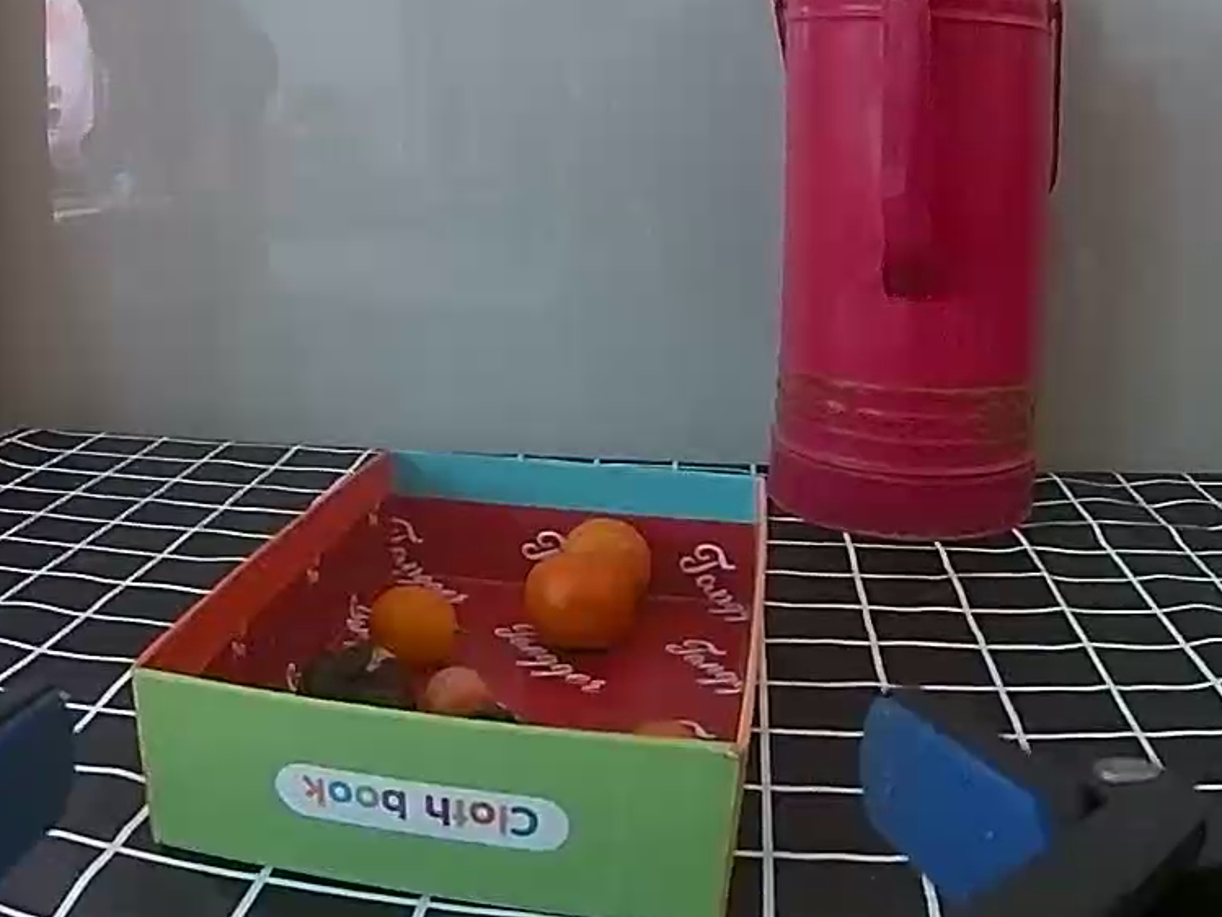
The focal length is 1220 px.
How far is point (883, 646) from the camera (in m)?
0.47
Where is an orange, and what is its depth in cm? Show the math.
Location: (581, 601)
Opposite edges: (524, 601), (637, 601)
Apparent size = 637 - 524 = 113 px
Real size ≈ 4.4 cm
Distance from the camera = focal length * real size / apparent size = 1220 * 4.4 / 113 = 47.5 cm
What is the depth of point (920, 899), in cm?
30.3
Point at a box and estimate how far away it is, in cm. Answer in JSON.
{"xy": [571, 815], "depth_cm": 29.4}
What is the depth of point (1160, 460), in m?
0.69
